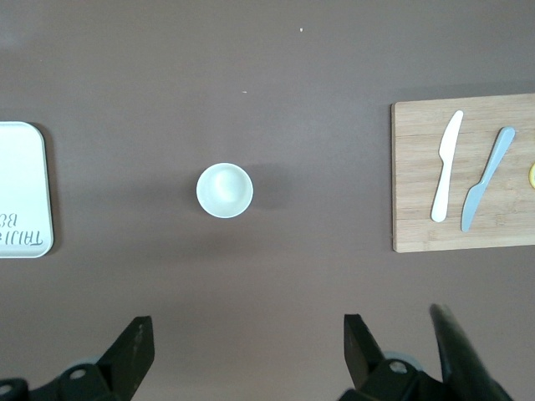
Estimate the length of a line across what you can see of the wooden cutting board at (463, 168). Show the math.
Physical size ~ 23.7 cm
Opposite edges: (462, 99), (465, 248)
Size in the image = sqrt((465 - 462)**2 + (248 - 99)**2) = 149 px
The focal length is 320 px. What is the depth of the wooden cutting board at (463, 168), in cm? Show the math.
Depth = focal length * physical size / size in the image = 320 * 23.7 / 149 = 50.9 cm
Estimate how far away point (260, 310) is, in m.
0.549
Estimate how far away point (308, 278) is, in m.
0.542
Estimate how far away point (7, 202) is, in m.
0.525
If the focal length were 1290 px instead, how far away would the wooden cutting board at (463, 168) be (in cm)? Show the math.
Depth = focal length * physical size / size in the image = 1290 * 23.7 / 149 = 205.2 cm
